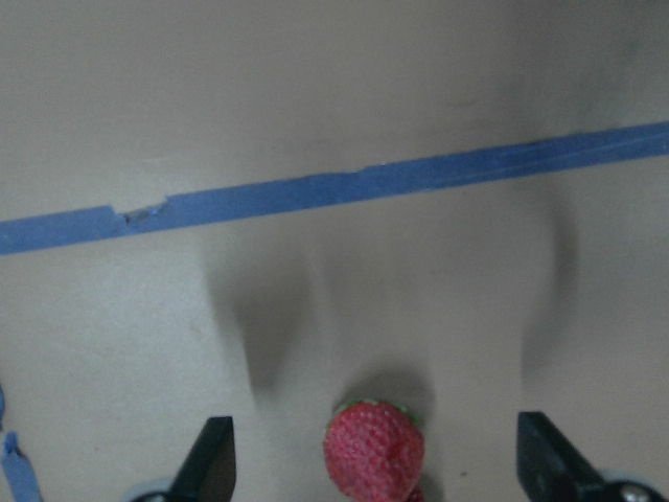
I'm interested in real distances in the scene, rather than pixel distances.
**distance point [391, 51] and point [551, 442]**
113 mm

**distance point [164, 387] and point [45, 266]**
53 mm

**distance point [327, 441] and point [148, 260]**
79 mm

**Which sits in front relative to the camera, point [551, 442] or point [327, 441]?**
point [551, 442]

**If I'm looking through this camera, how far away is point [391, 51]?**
136 mm

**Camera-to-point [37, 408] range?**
158 mm

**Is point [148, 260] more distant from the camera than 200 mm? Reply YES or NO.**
NO

